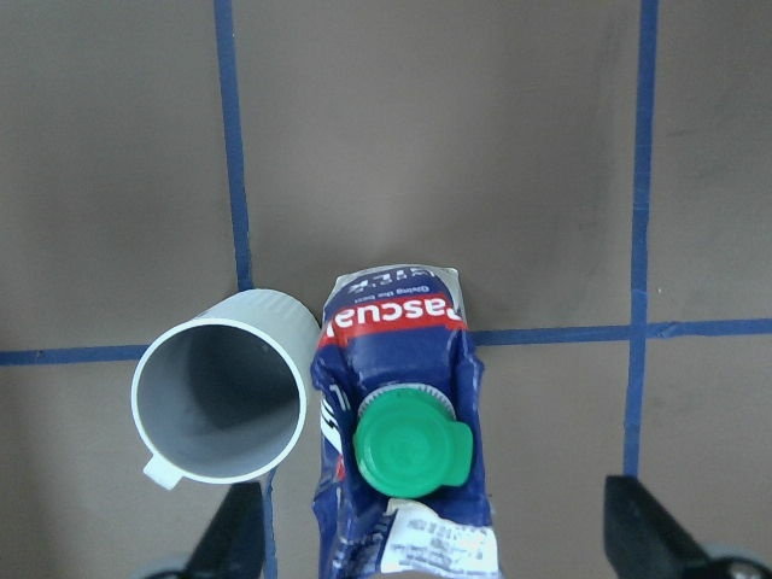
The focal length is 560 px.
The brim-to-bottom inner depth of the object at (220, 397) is 0.096 m.
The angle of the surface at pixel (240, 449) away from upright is 1°.
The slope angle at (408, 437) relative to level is 11°.
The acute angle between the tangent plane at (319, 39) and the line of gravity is 90°.
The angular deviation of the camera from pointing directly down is 11°.
